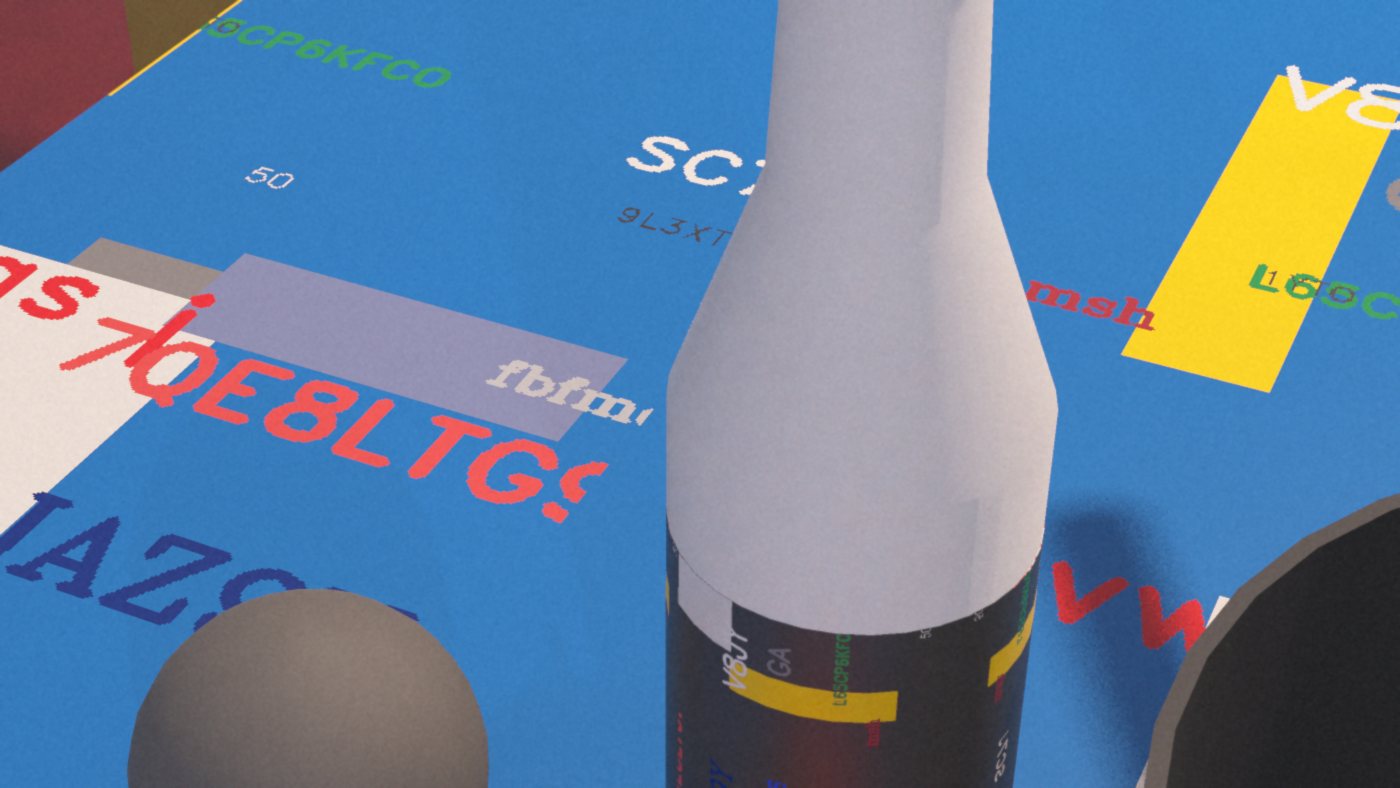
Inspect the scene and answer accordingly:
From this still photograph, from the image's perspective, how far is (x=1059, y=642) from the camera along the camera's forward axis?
1.728 ft

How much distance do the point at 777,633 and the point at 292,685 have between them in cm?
10.3

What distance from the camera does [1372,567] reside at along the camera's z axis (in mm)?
387

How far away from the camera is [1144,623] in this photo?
53.2 centimetres

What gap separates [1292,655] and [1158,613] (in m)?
0.151

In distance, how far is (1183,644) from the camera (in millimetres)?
527

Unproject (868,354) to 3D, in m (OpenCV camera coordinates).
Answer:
(0.024, -0.006, 0.336)

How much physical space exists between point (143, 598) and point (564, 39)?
0.283 m

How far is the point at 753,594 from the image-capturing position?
14.10 inches

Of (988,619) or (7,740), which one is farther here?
(7,740)

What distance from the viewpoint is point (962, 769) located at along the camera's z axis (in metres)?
0.380

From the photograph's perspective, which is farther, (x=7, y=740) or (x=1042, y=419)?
(x=7, y=740)

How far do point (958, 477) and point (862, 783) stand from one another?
59 millimetres

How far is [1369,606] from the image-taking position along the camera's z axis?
1.287ft

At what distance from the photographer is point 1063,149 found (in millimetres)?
703

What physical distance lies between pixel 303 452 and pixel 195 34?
22.7 centimetres

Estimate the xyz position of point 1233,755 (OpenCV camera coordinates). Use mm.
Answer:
(86, 58, 384)

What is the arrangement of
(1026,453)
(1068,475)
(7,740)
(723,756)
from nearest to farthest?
(1026,453) < (723,756) < (7,740) < (1068,475)

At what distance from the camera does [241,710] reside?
0.417 metres

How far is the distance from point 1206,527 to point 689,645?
0.219m

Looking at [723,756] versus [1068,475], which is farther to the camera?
[1068,475]

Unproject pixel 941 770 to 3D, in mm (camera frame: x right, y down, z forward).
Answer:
(38, 60, 377)

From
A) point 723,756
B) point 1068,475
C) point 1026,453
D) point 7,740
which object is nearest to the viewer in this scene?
point 1026,453
